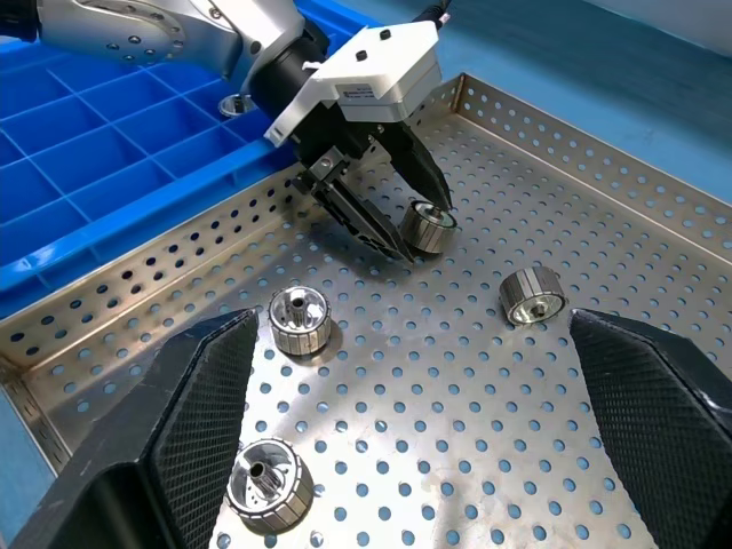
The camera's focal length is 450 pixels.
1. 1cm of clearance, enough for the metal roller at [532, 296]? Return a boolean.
false
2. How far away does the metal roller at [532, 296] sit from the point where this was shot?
25.5cm
